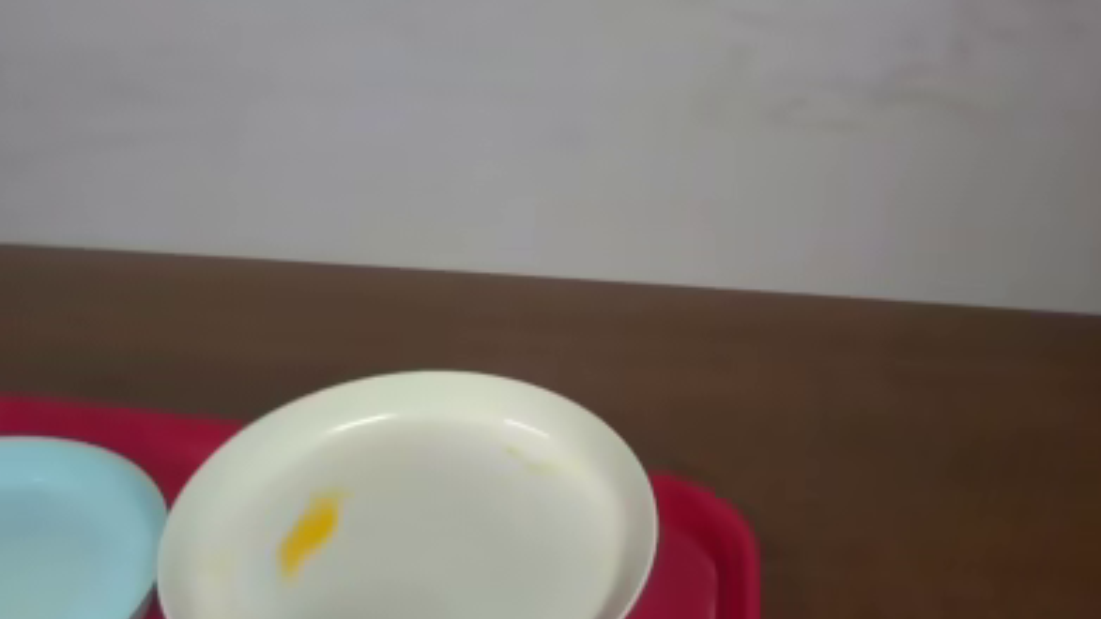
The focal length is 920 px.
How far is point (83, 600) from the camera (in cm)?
34.6
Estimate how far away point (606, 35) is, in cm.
56.3
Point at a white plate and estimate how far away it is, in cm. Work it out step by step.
Pixel: (406, 547)
Endpoints: (161, 552), (651, 552)
Apparent size = 651 - 161 = 490 px
Real size ≈ 18.4 cm
Depth = focal length · real size / apparent size = 920 · 18.4 / 490 = 34.5 cm
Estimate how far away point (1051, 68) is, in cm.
53.9
